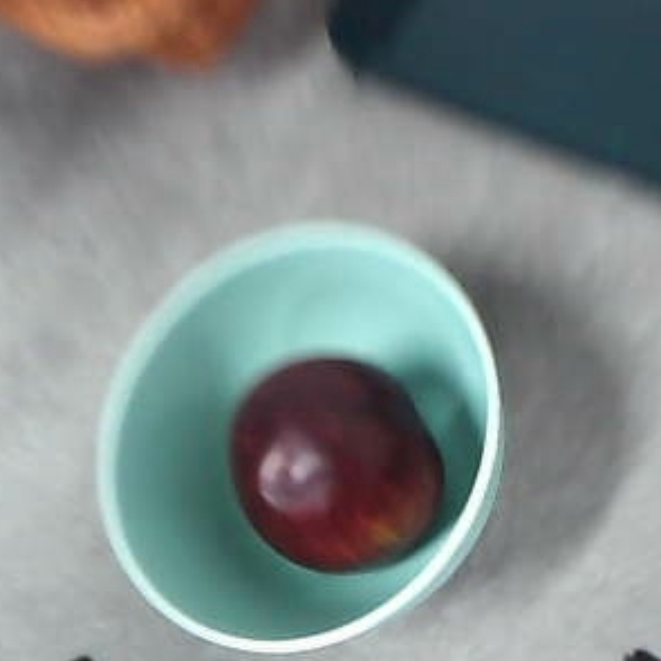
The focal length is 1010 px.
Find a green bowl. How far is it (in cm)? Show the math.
Pixel: (305, 290)
Edge pixels: (299, 225), (299, 650)
Size in the image = 650 − 225 = 425 px
Physical size ≈ 12.7 cm
Depth = focal length × physical size / size in the image = 1010 × 12.7 / 425 = 30.2 cm
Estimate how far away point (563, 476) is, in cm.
29.9
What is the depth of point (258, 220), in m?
0.368
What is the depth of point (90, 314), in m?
0.386
